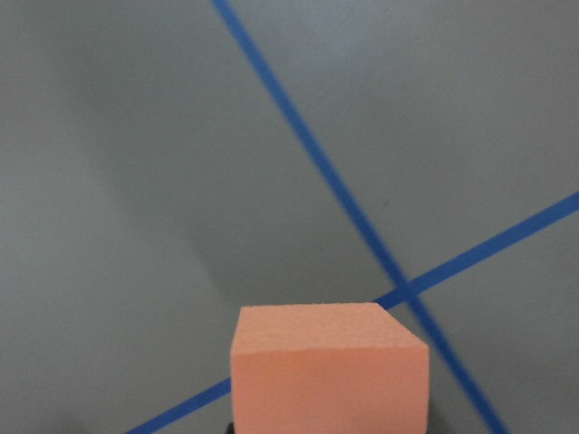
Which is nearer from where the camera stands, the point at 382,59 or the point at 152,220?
the point at 382,59

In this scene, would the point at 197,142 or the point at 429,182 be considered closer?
the point at 429,182

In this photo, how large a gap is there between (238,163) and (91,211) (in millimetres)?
118

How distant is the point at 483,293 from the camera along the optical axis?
27.0cm

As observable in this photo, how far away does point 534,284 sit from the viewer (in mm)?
263

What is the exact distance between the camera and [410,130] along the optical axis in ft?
0.893

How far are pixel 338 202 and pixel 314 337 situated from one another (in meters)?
0.147

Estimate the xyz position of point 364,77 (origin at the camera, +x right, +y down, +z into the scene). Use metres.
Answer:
(0.049, -0.092, 0.276)

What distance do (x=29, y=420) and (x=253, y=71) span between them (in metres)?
0.323

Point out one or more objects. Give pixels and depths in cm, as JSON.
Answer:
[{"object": "orange block", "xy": [327, 366], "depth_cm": 13.9}]

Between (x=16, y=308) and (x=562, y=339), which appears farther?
(x=16, y=308)

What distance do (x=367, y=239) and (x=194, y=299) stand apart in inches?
5.21

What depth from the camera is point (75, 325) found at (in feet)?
1.051

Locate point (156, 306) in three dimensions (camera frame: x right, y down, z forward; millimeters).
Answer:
(-98, 67, 309)

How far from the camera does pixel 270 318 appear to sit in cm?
17.9

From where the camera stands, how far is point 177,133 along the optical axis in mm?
300

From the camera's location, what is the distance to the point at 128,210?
30.8cm

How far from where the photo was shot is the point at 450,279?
0.899 ft
